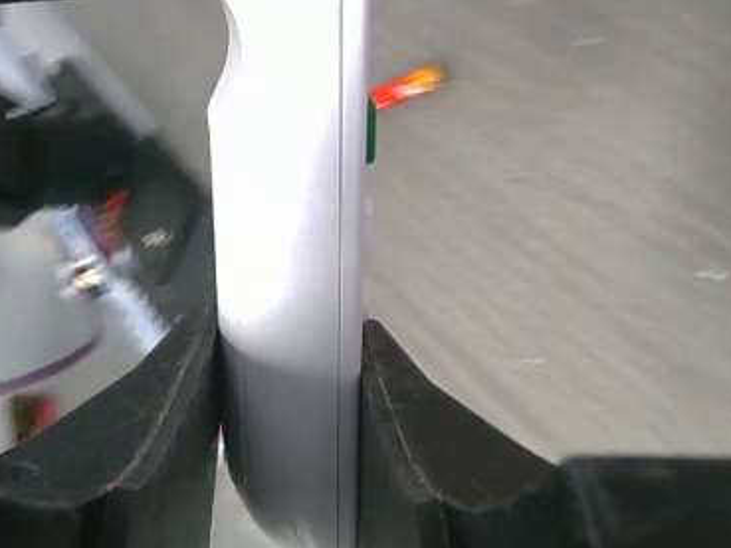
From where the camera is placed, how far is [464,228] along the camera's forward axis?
33.1cm

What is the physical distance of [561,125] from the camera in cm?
29.8

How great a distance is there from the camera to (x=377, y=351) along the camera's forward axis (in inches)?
4.76

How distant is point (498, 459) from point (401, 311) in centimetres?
27.8

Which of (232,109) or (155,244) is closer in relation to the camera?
(232,109)

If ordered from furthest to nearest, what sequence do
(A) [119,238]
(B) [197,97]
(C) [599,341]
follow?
1. (A) [119,238]
2. (B) [197,97]
3. (C) [599,341]

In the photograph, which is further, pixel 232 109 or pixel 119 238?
pixel 119 238

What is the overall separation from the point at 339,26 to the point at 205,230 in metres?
0.368

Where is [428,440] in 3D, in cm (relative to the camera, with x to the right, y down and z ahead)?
(0.7, 1.8, 8.7)

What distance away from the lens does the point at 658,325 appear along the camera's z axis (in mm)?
281

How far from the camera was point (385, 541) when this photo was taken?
8.1 centimetres

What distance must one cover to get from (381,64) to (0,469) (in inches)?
12.06

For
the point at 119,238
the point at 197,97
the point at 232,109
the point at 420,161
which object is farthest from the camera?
the point at 119,238

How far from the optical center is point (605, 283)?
11.49 inches

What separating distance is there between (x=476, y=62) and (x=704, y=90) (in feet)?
0.300

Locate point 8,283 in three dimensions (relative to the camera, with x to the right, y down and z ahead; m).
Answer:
(-0.311, 0.009, 0.653)

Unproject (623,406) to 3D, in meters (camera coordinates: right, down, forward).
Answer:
(0.093, 0.048, 0.292)

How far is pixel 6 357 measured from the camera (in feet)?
2.190

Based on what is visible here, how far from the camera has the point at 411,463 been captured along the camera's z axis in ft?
0.261

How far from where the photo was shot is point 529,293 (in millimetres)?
313

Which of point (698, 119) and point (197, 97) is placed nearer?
point (698, 119)

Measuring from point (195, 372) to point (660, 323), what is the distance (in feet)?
0.700

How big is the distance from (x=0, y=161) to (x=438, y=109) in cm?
25.0
